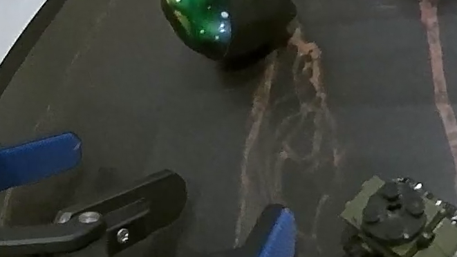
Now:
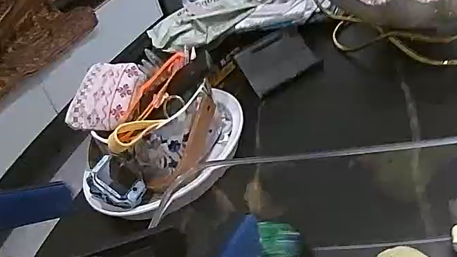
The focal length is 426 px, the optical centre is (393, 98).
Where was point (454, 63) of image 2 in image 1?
out of view
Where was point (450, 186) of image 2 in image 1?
out of view
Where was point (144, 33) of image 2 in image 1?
out of view
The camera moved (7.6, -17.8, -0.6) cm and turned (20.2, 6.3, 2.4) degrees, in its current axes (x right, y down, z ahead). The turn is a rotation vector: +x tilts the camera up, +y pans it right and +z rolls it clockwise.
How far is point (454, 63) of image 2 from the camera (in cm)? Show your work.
Same point in image 1: out of view, so can't triangulate
Depth ≈ 50.9 cm
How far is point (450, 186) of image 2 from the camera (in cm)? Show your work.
Same point in image 1: out of view, so can't triangulate
Depth ≈ 28.2 cm
